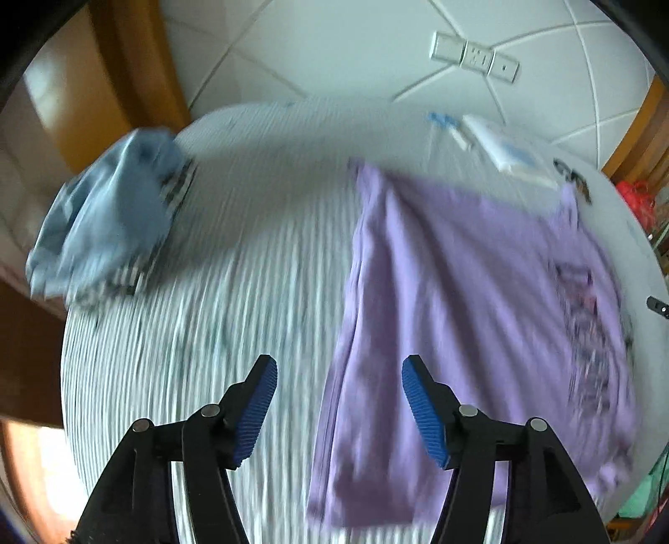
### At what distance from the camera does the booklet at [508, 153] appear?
0.348 m

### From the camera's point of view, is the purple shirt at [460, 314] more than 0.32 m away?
no

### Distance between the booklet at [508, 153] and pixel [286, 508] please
0.600 m

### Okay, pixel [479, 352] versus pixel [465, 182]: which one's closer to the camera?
pixel [479, 352]

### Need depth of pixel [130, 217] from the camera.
0.175 m

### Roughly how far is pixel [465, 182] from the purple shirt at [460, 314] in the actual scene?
0.208 m

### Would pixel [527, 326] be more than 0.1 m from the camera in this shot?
yes

